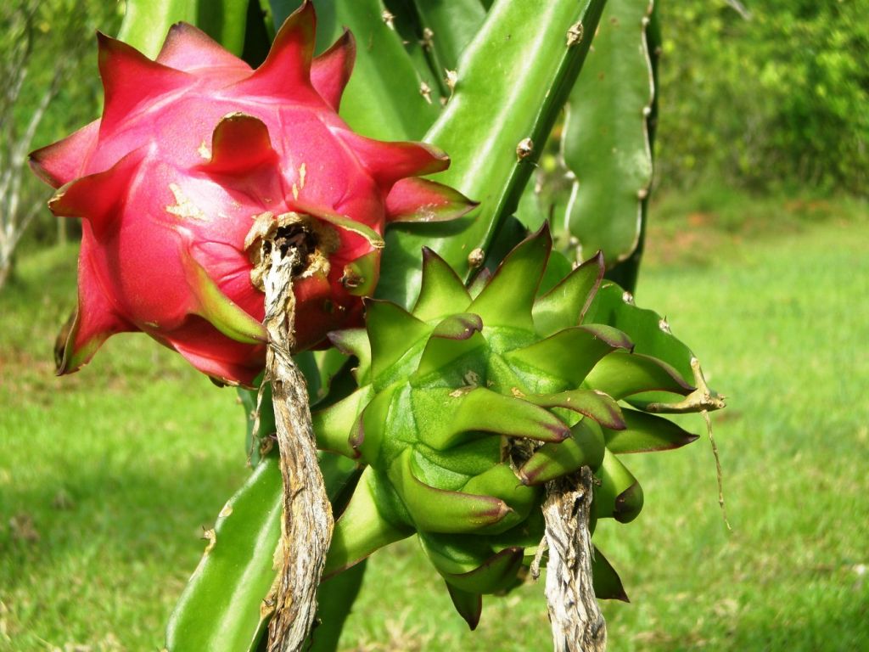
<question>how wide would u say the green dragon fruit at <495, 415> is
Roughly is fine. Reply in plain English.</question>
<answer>The real width of the green dragon fruit at <495, 415> is roughly 116 millimetres.</answer>
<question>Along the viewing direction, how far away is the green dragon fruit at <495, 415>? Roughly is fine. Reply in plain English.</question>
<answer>The green dragon fruit at <495, 415> sits 449 millimetres from the camera.</answer>
